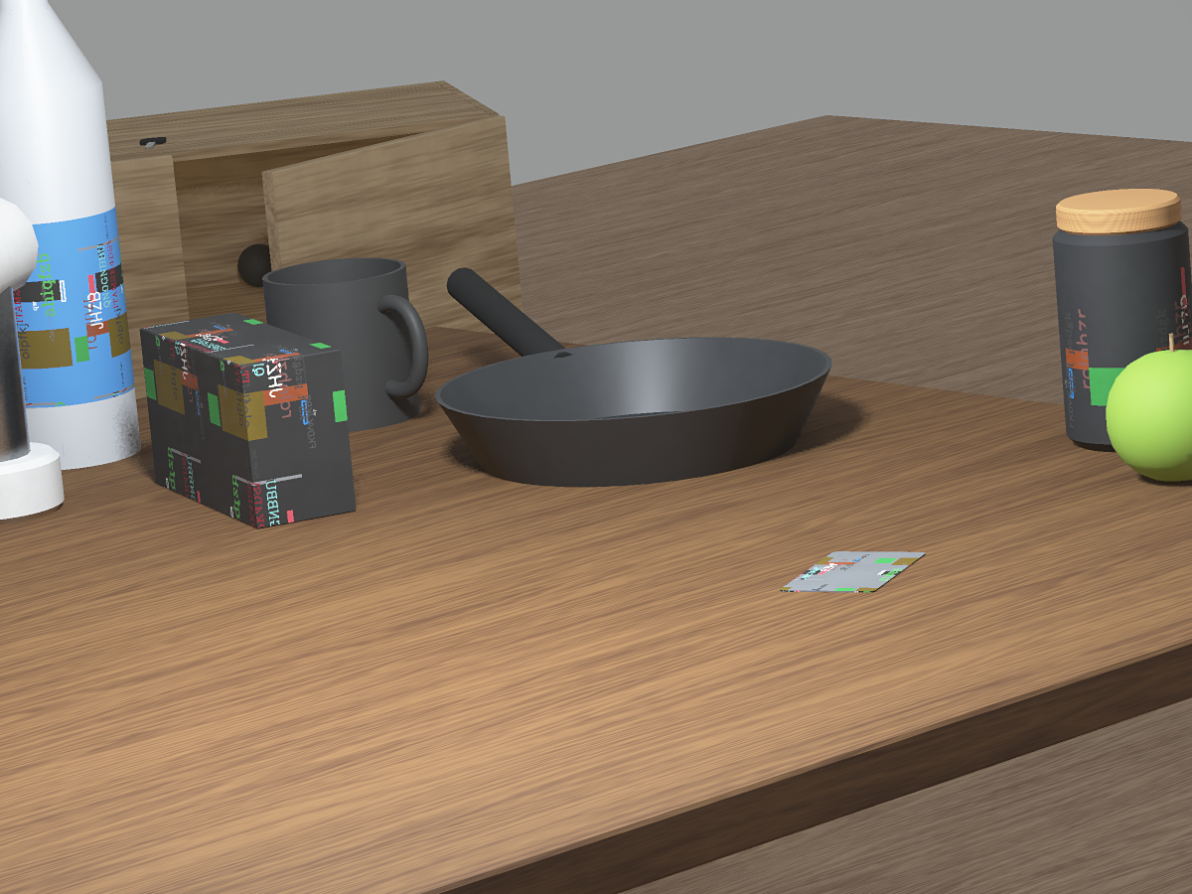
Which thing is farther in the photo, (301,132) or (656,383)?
(301,132)

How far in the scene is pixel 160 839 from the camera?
2481 millimetres

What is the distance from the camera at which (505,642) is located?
9.174ft

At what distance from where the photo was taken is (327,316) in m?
3.355

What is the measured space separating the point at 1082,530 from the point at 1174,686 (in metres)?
0.270

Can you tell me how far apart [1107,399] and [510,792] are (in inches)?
27.99

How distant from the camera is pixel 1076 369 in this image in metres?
3.116

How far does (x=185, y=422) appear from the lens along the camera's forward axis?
10.493 feet

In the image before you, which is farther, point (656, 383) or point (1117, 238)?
point (656, 383)

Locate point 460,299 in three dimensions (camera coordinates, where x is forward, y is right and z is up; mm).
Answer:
(3461, -87, 95)

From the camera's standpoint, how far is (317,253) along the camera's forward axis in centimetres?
488.6

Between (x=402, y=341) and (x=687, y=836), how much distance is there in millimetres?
969

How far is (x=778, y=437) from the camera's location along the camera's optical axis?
3173 millimetres

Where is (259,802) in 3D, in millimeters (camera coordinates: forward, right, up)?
(2530, -158, -167)

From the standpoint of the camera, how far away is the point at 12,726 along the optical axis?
2.712 m

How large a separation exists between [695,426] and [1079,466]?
8.81 inches

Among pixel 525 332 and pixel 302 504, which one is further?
pixel 525 332
